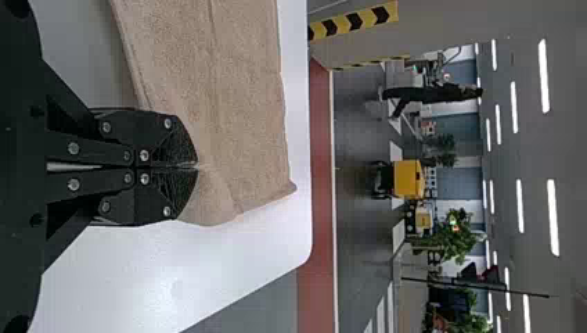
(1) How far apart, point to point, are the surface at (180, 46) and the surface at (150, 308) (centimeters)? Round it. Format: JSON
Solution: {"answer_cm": 25}
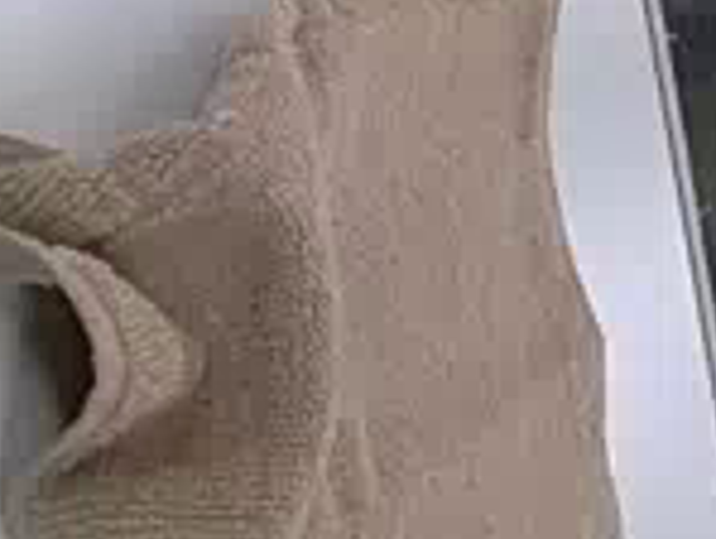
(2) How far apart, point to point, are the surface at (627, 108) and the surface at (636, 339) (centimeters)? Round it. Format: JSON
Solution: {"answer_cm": 11}
